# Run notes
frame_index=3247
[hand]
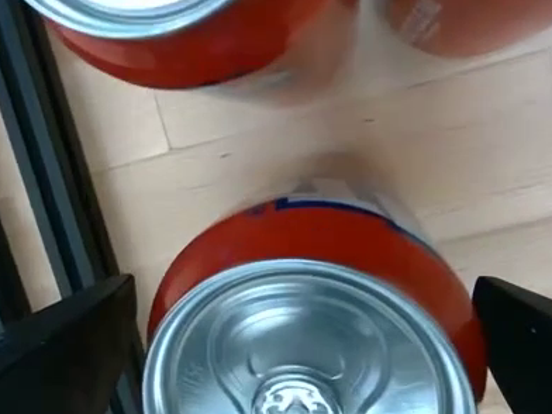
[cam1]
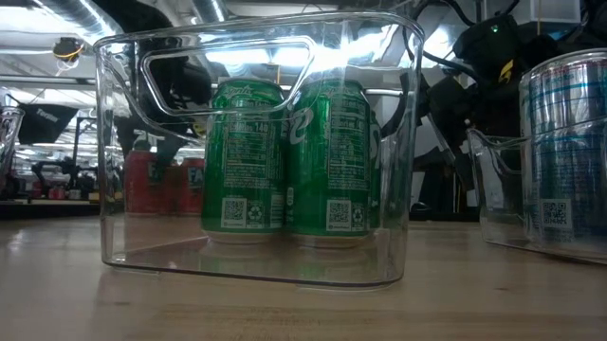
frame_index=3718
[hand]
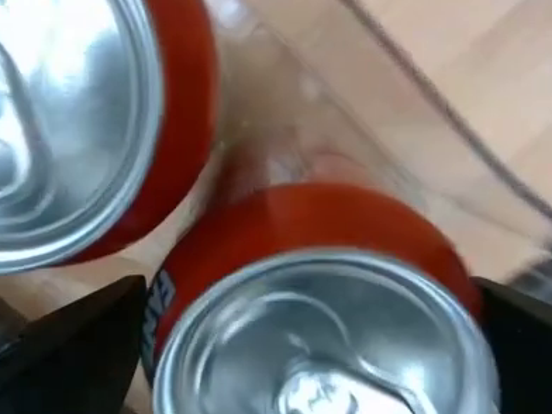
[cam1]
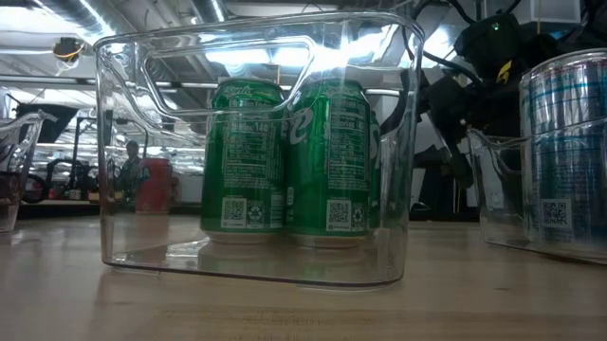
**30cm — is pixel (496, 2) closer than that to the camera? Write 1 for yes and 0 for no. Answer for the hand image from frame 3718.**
1

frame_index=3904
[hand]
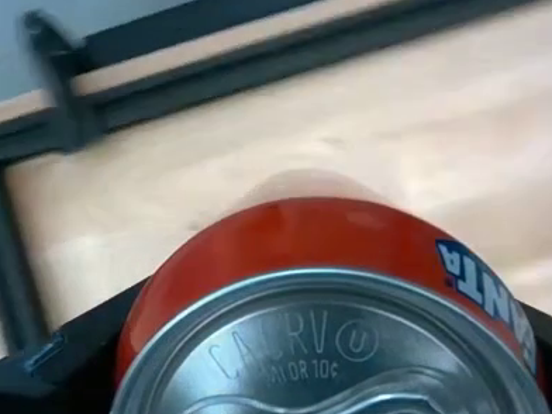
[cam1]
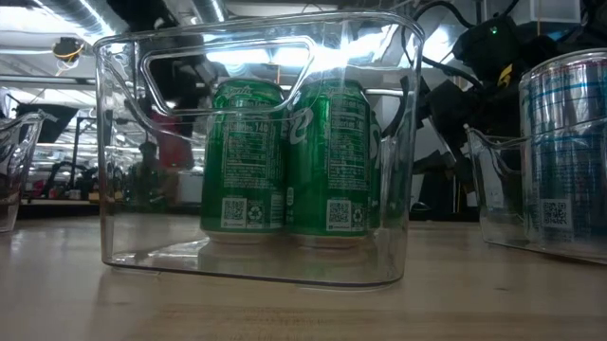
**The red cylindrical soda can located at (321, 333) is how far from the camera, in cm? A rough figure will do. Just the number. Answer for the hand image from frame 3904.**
6

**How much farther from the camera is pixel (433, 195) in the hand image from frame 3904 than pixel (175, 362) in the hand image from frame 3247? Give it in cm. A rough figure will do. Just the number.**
18

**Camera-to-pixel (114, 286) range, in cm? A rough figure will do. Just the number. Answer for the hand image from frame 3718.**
10

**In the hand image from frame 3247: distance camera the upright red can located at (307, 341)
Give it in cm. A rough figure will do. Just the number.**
8

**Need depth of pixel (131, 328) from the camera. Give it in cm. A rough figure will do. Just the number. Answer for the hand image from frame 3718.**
9

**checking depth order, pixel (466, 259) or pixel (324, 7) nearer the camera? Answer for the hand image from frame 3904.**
pixel (466, 259)

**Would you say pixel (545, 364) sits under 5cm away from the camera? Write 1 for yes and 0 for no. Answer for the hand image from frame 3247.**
0

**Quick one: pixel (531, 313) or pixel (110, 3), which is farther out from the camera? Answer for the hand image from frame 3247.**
pixel (531, 313)

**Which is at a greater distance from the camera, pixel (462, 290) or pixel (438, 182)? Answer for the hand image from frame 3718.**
pixel (438, 182)

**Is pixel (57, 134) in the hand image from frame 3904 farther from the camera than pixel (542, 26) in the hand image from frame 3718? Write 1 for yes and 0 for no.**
1

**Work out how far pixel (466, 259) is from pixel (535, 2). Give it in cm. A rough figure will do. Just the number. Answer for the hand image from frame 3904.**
26

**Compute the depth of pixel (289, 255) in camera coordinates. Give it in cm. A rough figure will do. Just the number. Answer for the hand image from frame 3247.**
8

